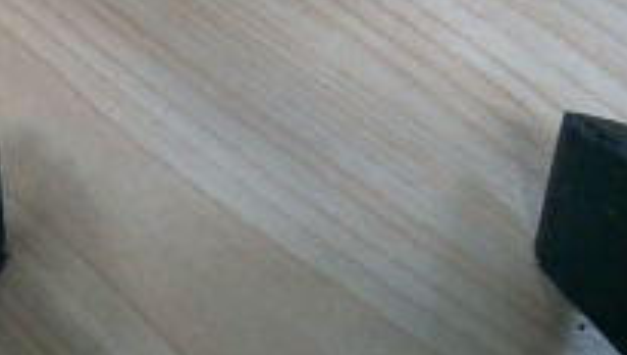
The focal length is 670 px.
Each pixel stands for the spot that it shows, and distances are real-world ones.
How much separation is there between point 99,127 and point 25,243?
2.2cm

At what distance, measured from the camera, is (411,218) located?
10.7 cm

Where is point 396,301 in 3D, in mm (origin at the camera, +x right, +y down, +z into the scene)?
(11, 18, 102)

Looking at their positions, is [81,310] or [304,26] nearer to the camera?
[81,310]

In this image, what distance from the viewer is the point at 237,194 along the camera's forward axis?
0.105 meters

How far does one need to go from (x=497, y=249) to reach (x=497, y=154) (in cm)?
1.6

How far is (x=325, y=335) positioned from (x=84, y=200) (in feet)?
0.136

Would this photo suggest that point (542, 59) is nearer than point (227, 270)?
No

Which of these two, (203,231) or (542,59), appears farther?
(542,59)

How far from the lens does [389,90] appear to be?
0.379ft

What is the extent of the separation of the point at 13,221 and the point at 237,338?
3.8 cm

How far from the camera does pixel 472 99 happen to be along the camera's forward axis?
11.7 cm

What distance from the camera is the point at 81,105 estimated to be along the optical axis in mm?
107

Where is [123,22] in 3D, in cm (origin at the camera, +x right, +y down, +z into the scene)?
(-3.4, -2.8, 11.4)

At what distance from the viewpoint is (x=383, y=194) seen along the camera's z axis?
0.108 meters

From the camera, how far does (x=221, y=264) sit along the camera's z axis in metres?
0.100

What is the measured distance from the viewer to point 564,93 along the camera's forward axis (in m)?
0.120

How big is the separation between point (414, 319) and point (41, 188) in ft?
0.196

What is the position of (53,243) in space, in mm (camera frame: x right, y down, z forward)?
(-39, 10, 98)

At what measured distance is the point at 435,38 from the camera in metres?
0.121

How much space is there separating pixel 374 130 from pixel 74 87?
0.167 feet
